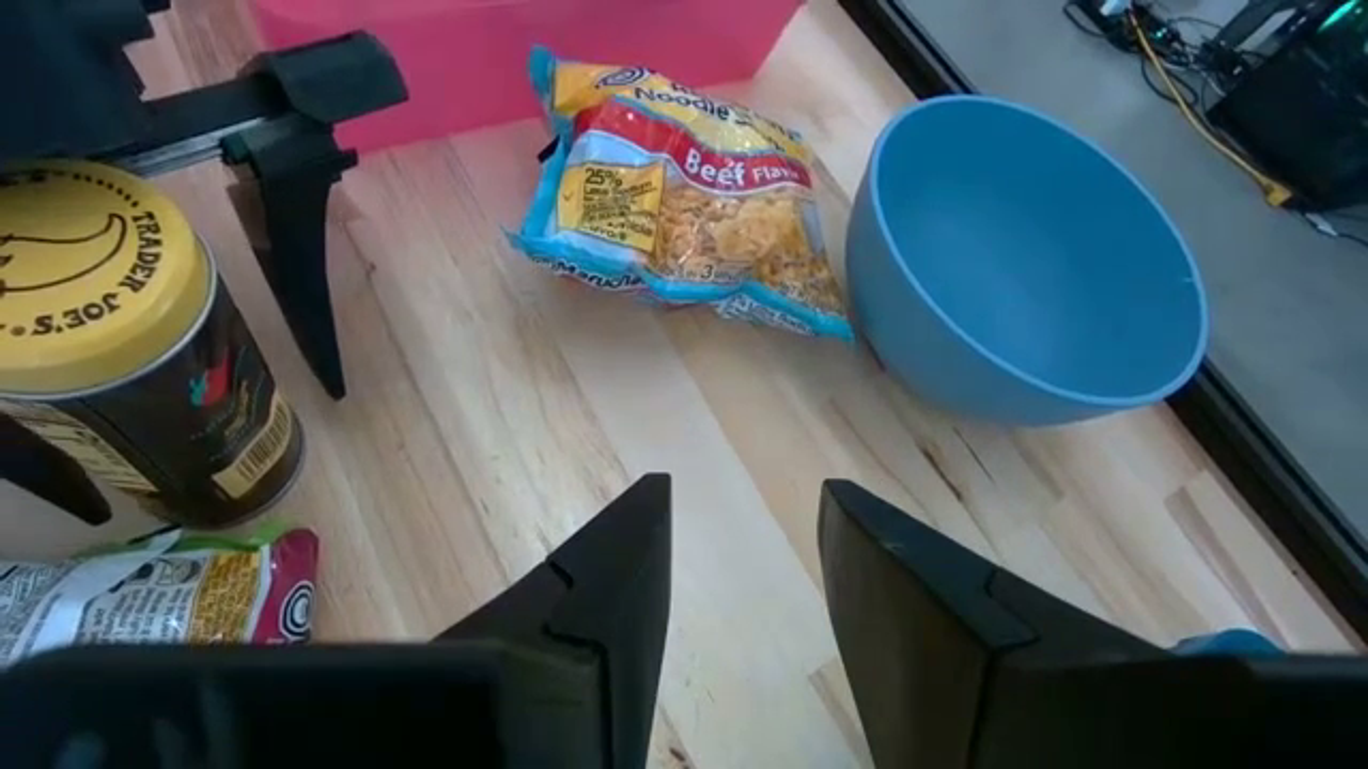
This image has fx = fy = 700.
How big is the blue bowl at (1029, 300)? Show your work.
Physical size: about 14.8 cm
Opposite edges: (853, 214), (1206, 331)
Size in pixels = sqrt((1206 - 853)^2 + (331 - 214)^2) = 372 px
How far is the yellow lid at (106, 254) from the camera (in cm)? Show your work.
Physical size: about 4.5 cm
Opposite edges: (106, 167), (106, 383)
Size in pixels = 383 - 167 = 216 px
Distance = focal length * physical size / size in pixels = 700 * 4.5 / 216 = 14.6 cm
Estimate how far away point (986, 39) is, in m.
2.196
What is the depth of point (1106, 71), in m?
2.290
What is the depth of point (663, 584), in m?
0.092
